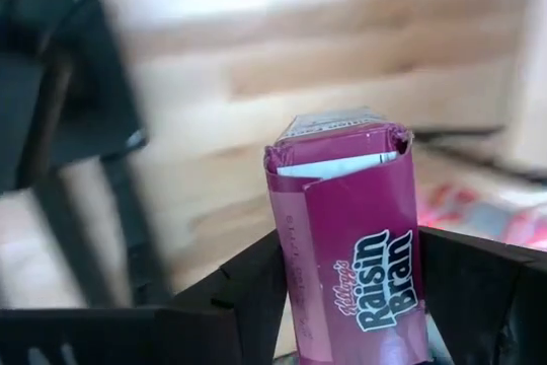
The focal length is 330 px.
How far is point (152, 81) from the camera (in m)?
0.259
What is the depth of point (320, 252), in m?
0.082
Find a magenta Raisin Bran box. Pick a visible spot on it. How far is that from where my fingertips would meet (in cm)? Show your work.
Where the fingertips would meet: at (348, 242), depth ≈ 11.0 cm
Magenta Raisin Bran box: at (350, 252), depth ≈ 8.2 cm
Forward = object depth - fingertip depth = 8.2 - 11.0 = -2.8 cm
Right of the fingertips ≈ -0.2 cm
Down from the fingertips ≈ -0.2 cm
Total distance = √(forward² + right² + down²) = √((-2.8)² + (-0.2)² + (-0.2)²) = 2.8 cm
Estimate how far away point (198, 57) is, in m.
0.266
